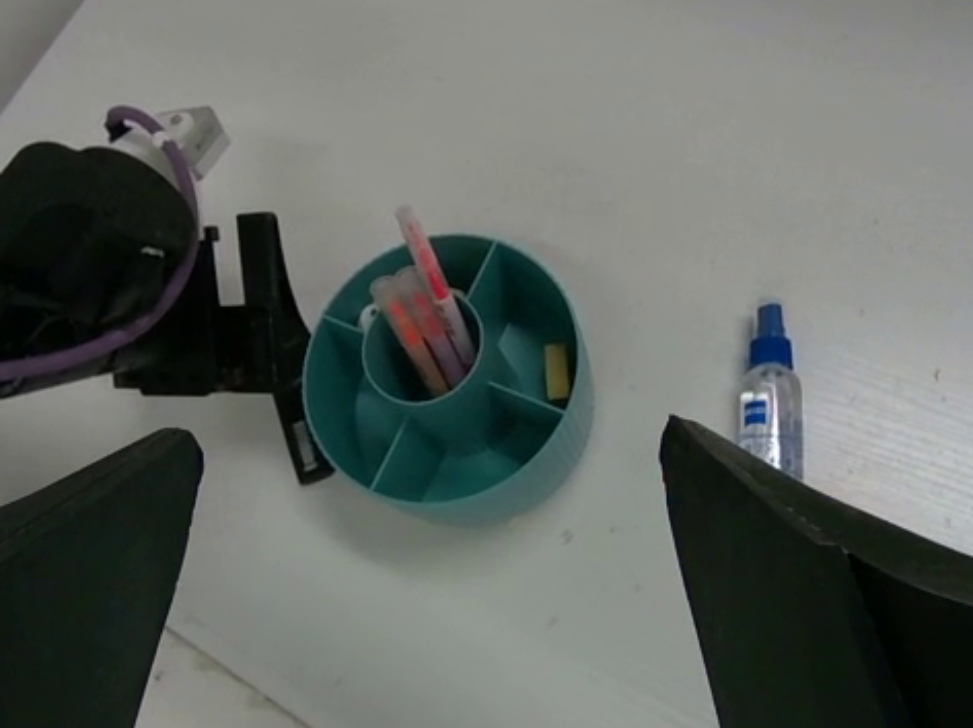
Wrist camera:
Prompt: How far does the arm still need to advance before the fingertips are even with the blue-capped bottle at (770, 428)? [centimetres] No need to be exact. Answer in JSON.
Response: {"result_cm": 15}

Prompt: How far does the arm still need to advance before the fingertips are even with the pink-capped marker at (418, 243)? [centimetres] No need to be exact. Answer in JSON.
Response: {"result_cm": 19}

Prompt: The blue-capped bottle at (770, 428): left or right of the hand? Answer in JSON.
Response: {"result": "right"}

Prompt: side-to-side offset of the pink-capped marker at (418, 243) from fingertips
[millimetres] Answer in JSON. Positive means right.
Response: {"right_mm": -11}

